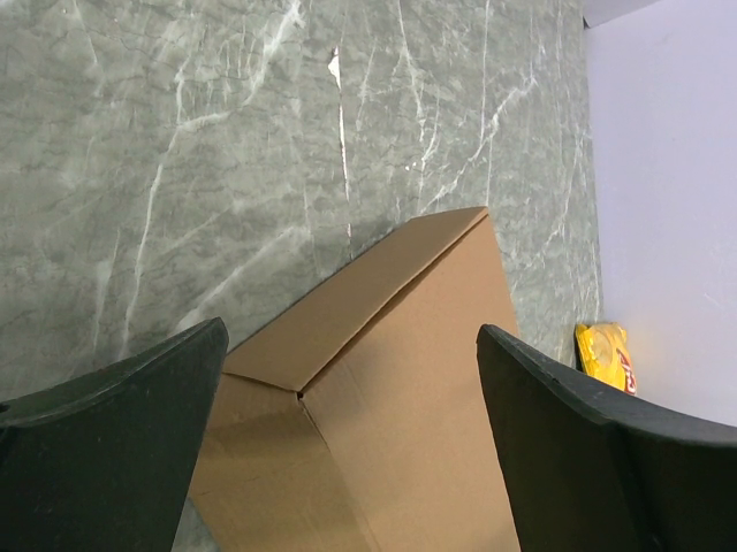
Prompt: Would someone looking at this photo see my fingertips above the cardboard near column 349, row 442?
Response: yes

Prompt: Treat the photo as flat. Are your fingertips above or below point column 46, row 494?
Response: above

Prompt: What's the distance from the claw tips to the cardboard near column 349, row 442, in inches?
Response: 2

